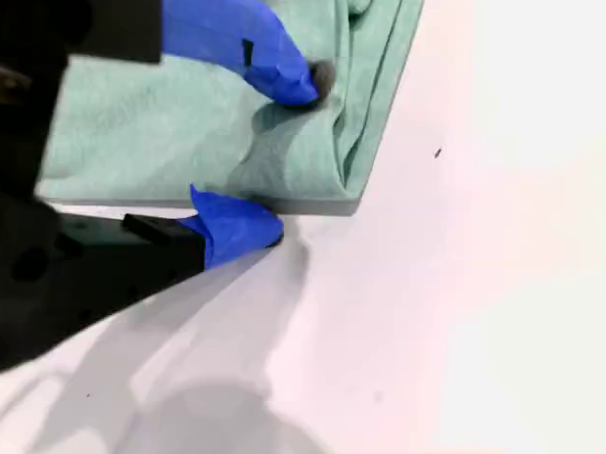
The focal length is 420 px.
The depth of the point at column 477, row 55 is 14.1 cm.
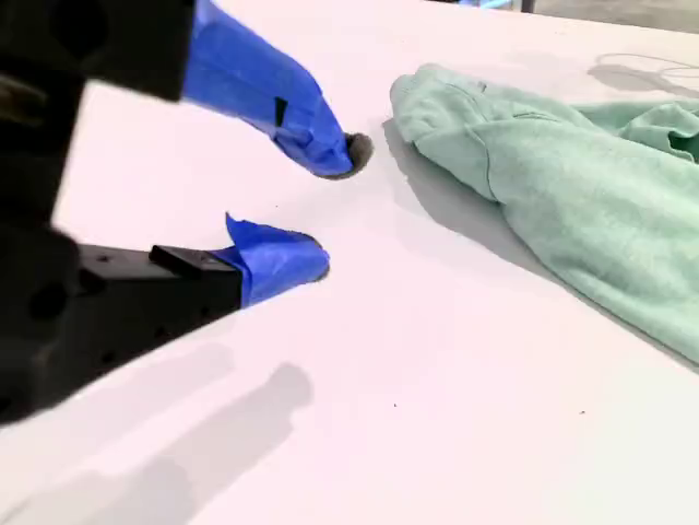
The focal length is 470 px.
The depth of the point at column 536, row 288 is 19.4 cm.
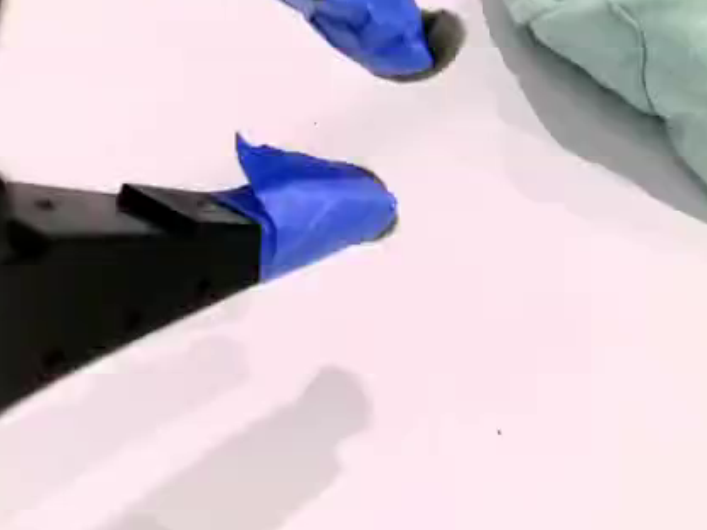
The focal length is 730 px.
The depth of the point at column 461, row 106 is 24.9 cm.
